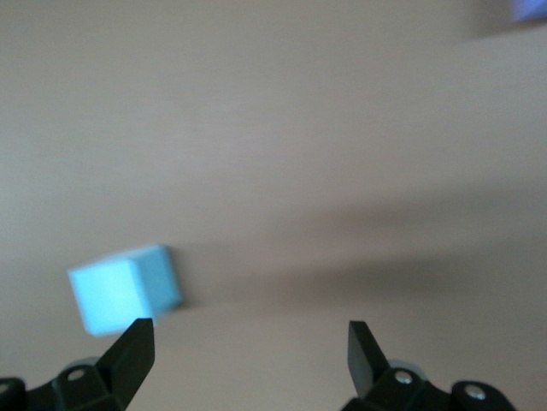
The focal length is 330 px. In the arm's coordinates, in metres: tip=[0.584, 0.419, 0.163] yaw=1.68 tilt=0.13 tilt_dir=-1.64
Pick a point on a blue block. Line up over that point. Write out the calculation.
Blue block: at (128, 286)
Where the gripper would land: (284, 251)
Error right in the image ~ -0.128 m
Error up in the image ~ -0.018 m
Image right, in the arm's axes = (cos(yaw), sin(yaw)) = (cos(1.68), sin(1.68)) = (-0.109, 0.994)
Image up, in the arm's axes = (-sin(yaw), cos(yaw)) = (-0.994, -0.109)
Move = error right * image right + error up * image up = -0.128 * (-0.109, 0.994) + (-0.018) * (-0.994, -0.109) = (0.032, -0.125) m
New position = tip + move = (0.584, 0.419) + (0.032, -0.125) = (0.616, 0.294) m
Length of the move = sqrt(0.032**2 + (-0.125)**2) = 0.129 m
Lined up before moving (within 0.02 m)? 0.129 >= 0.02, so no
